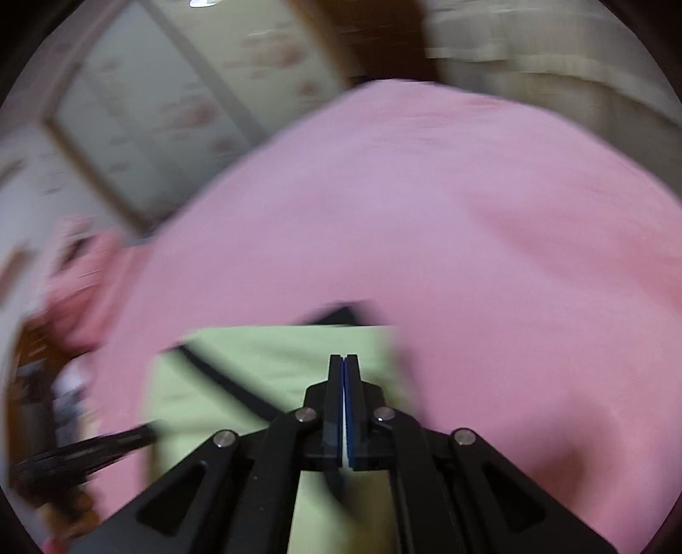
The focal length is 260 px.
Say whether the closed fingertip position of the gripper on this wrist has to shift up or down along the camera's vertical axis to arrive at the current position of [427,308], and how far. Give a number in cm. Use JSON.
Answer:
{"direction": "up", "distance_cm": 2.7}

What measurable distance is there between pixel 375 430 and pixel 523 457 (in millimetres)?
72

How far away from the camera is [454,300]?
137 millimetres

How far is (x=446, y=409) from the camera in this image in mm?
106

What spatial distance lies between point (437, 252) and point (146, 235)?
2.487 m

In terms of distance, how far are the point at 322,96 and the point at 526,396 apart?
6.164ft

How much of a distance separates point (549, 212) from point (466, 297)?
0.297 ft

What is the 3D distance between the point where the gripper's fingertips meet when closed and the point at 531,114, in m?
0.351

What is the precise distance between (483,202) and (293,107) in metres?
1.758

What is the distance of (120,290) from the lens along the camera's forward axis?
949 millimetres

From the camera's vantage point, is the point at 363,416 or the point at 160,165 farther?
the point at 160,165

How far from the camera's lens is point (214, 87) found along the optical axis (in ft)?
3.806

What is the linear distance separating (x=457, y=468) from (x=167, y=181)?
7.419 feet

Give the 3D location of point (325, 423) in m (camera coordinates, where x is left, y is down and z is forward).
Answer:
(0.005, 0.041, 0.074)

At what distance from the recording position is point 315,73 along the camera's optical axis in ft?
4.068

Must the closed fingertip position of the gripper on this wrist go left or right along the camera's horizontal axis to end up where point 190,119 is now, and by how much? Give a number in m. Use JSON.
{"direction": "left", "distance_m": 1.031}

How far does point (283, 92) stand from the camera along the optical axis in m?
1.307

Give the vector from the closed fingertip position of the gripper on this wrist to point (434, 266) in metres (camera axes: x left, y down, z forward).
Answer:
(-0.059, -0.053, 0.028)

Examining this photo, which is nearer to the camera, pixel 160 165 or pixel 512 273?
pixel 512 273

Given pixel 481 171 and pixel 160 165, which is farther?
pixel 160 165

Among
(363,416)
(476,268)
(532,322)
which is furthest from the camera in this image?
(476,268)

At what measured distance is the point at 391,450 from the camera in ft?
0.205

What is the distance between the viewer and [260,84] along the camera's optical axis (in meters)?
1.231

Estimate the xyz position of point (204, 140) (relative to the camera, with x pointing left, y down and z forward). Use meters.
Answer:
(0.960, -1.071, 1.434)

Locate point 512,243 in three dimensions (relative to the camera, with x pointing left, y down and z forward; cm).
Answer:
(-10.6, -3.0, 13.3)

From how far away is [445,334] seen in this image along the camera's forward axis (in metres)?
0.129

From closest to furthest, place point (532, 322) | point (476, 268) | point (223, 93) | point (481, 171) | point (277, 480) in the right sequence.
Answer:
point (277, 480) < point (532, 322) < point (476, 268) < point (481, 171) < point (223, 93)
